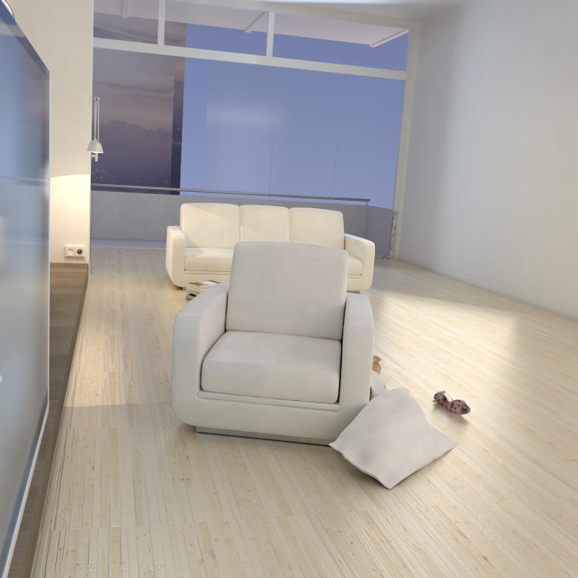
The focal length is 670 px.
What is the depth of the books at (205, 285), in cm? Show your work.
Endpoints: (186, 285), (219, 282)
Actual size: about 32.0 cm
Apparent size = sqrt((219 - 186)^2 + (285 - 282)^2) = 33 px
Distance = focal length * actual size / apparent size = 670 * 32.0 / 33 = 649.7 cm
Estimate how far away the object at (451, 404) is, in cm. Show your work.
Endpoints: (434, 395), (469, 412)
Actual size: about 21.6 cm
Apparent size = sqrt((469 - 434)^2 + (412 - 395)^2) = 39 px
Distance = focal length * actual size / apparent size = 670 * 21.6 / 39 = 371.1 cm
